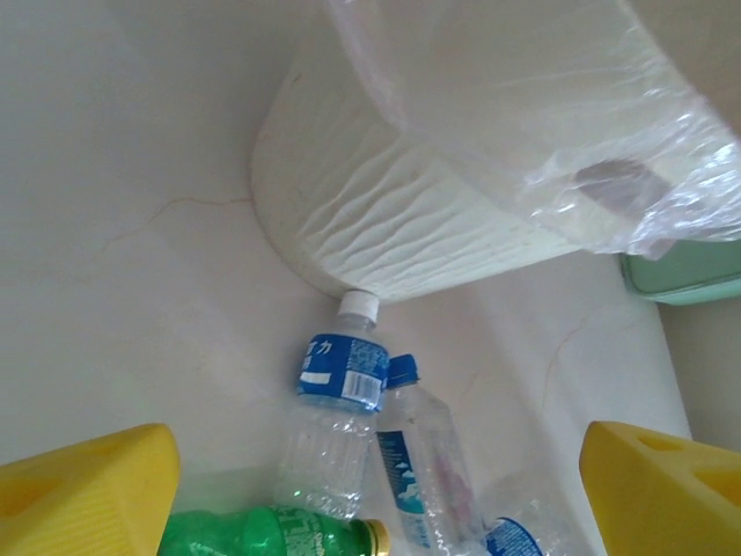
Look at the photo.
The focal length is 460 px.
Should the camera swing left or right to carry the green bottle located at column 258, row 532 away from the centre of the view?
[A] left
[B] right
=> B
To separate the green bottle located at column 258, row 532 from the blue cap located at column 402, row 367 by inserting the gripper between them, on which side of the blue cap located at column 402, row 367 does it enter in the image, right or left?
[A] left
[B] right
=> A
